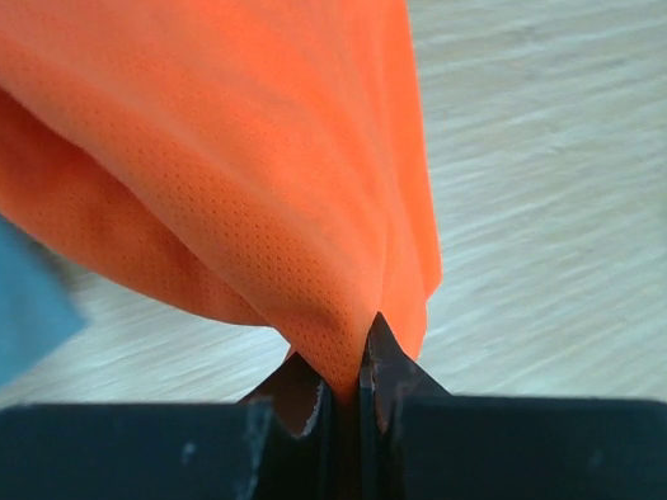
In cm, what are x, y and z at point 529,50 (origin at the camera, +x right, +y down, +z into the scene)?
(13.0, -13.3, 32.5)

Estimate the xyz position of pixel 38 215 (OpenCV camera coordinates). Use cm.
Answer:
(-8.9, -1.0, 15.5)

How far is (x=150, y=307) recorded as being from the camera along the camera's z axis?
0.277m

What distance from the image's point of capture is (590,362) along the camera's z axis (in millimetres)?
429

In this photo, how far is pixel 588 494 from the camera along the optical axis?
0.096 feet

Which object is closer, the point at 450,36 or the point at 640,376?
the point at 450,36

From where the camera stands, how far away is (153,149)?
0.113 m

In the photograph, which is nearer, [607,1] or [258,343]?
[258,343]

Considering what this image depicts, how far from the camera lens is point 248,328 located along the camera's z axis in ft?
0.988

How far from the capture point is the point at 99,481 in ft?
0.102

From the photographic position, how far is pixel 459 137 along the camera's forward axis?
322mm

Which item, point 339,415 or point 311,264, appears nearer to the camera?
point 339,415

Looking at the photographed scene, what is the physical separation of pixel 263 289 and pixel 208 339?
197 millimetres

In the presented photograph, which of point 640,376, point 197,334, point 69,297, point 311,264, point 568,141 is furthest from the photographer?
point 640,376

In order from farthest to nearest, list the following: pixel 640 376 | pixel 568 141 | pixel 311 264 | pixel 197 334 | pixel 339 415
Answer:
pixel 640 376
pixel 568 141
pixel 197 334
pixel 311 264
pixel 339 415

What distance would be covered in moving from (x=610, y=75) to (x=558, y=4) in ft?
0.237

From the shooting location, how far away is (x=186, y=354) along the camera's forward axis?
0.291 metres

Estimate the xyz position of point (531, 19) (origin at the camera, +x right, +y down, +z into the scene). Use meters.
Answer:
(0.130, -0.151, 0.320)

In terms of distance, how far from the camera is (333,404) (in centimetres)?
8.7

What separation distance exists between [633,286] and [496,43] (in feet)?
0.840

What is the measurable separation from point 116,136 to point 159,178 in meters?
0.014

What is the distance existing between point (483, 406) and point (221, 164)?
9.8 centimetres

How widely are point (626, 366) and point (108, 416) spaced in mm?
519
